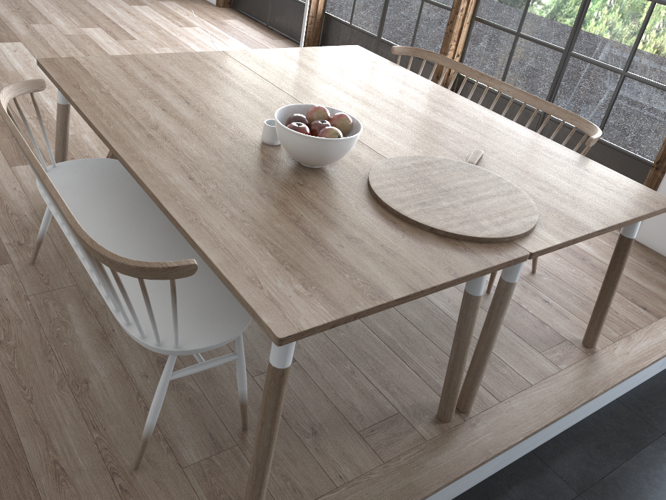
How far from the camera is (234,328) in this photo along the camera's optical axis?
1900 millimetres

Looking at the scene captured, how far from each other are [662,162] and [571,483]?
2.09 m

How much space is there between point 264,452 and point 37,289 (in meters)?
1.37

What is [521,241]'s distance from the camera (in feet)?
6.74

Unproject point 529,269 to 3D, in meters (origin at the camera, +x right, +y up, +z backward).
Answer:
(1.04, -0.10, -3.40)

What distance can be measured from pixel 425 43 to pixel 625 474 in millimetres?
3588

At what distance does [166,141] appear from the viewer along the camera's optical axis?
2227mm

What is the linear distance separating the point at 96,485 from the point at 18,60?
3.97 meters

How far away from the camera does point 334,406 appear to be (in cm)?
234

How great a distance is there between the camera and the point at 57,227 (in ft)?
9.72

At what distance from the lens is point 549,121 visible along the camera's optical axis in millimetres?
4341

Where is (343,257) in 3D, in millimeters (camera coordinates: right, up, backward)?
(29, -20, -1795)

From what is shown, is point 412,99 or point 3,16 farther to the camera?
point 3,16

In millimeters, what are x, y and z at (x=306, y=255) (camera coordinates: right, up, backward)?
(-73, -16, -1768)

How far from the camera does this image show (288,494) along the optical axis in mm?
1997

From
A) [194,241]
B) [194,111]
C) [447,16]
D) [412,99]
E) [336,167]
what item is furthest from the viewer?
[447,16]

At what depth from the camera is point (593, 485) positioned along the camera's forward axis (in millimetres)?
2442

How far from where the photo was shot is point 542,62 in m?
4.29

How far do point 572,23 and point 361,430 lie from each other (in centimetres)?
309

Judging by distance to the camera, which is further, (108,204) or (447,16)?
(447,16)

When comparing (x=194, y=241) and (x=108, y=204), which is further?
(x=108, y=204)

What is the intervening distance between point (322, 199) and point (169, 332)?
639 millimetres

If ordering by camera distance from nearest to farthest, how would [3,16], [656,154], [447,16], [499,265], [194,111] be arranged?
1. [499,265]
2. [194,111]
3. [656,154]
4. [447,16]
5. [3,16]
